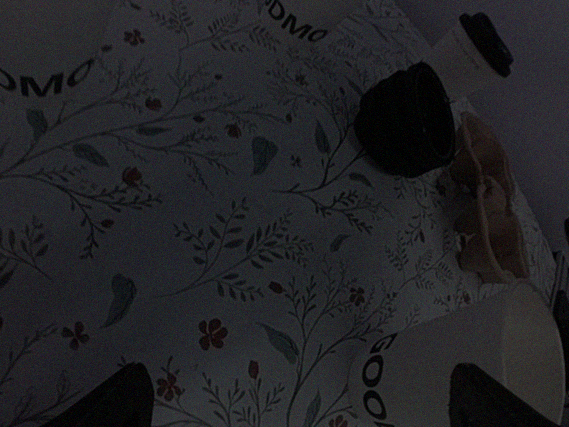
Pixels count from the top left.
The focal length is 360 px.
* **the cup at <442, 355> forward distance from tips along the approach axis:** 3.9 cm
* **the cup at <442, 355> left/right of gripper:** Right
